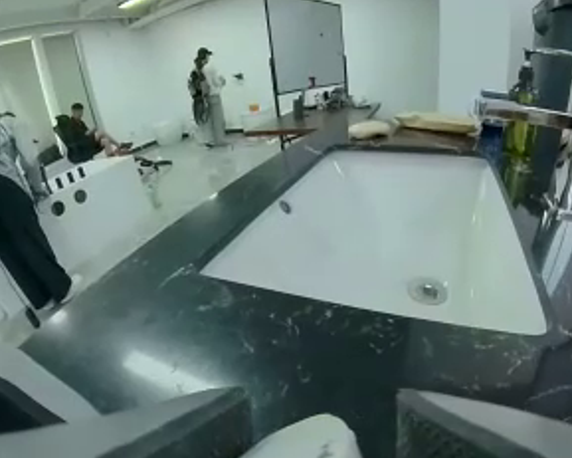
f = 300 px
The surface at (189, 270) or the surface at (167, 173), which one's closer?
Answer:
The surface at (189, 270)
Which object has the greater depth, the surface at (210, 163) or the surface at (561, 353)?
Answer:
The surface at (210, 163)
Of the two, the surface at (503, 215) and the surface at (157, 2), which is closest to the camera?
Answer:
The surface at (503, 215)
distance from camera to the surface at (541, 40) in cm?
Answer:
88.7cm
